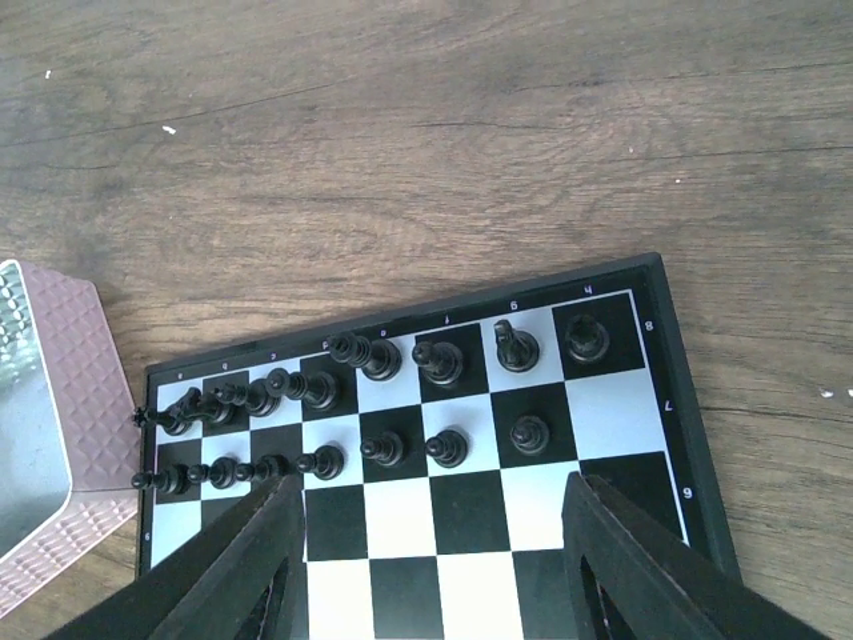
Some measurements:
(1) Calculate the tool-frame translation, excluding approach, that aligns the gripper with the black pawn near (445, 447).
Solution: Right by 0.006 m, down by 0.063 m
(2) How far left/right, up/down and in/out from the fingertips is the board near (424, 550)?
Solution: Left by 0.002 m, down by 0.108 m, forward by 0.084 m
